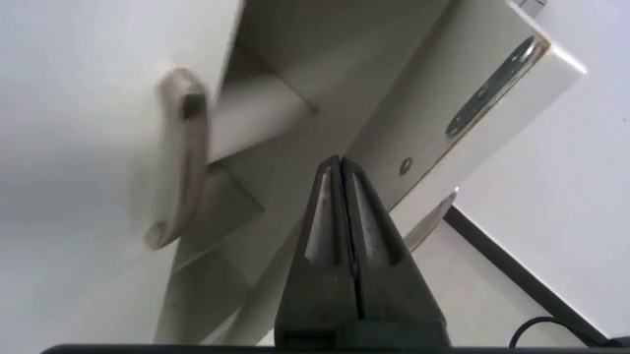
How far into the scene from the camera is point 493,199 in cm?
101.4

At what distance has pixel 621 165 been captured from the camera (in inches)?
36.98

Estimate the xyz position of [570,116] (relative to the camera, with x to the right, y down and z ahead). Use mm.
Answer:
(767, -197, 934)

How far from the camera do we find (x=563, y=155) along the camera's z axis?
991mm

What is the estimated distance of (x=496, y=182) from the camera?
1.052m

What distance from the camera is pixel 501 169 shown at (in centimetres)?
107.4

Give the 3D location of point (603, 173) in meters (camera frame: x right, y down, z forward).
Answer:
(0.881, -0.028, 0.949)

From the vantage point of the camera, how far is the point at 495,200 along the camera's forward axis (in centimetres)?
101.4

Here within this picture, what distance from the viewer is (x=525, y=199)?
1081mm

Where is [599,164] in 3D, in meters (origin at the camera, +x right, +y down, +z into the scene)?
(0.864, -0.055, 0.943)

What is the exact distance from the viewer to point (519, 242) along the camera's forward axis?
1.020 meters

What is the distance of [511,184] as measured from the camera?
1046mm
